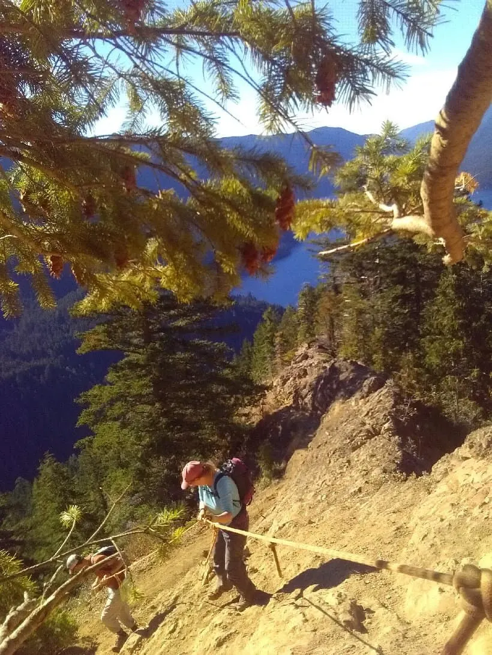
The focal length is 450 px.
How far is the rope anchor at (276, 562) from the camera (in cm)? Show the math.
Endpoints: (271, 542), (282, 577)
True size ≈ 37.4 cm
Size in the image = √((282 − 271)² + (577 − 542)²) = 37 px
Depth = focal length × true size / size in the image = 450 × 37.4 / 37 = 454.9 cm
